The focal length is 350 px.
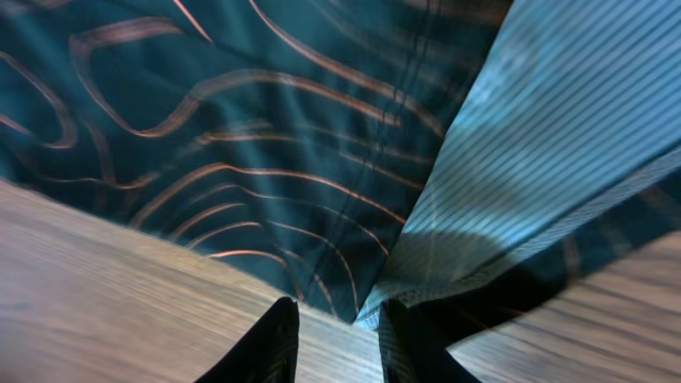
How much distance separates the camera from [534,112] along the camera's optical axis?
92 millimetres

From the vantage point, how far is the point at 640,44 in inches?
3.12

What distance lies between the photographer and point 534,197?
0.101 metres

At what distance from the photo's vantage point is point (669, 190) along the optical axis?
8.8 centimetres

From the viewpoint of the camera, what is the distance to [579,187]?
96 millimetres

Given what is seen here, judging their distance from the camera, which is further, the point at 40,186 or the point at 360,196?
the point at 40,186

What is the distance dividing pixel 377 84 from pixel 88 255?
0.667 ft

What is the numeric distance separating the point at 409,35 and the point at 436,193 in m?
0.048

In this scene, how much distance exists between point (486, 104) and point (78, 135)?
18.1cm

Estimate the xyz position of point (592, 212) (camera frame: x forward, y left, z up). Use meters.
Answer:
(0.097, -0.072, -0.006)

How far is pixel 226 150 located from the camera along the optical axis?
0.446 ft

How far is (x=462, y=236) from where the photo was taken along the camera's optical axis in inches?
4.49

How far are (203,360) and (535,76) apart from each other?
0.219 m

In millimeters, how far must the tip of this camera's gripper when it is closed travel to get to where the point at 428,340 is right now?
33

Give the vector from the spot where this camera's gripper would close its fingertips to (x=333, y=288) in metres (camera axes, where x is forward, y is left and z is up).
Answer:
(0.049, 0.001, -0.006)

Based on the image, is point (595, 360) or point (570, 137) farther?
point (595, 360)

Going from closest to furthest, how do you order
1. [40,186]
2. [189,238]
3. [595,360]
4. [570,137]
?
[570,137], [595,360], [189,238], [40,186]

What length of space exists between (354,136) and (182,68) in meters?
0.071

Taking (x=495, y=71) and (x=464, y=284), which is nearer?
(x=495, y=71)

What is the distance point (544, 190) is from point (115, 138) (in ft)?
0.568

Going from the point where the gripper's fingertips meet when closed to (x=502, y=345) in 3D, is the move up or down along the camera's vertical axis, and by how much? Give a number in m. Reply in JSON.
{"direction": "down", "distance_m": 0.022}

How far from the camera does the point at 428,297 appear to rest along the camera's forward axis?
0.422 feet

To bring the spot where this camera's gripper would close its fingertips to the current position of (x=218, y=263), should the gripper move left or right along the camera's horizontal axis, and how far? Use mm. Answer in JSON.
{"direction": "left", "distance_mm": 57}

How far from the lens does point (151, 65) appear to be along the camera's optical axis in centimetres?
13.3

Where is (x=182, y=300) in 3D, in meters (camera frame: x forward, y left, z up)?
(0.188, 0.085, -0.060)

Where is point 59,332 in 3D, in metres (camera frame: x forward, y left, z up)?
(0.267, 0.217, -0.111)

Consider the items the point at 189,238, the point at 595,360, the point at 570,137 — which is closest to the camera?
the point at 570,137
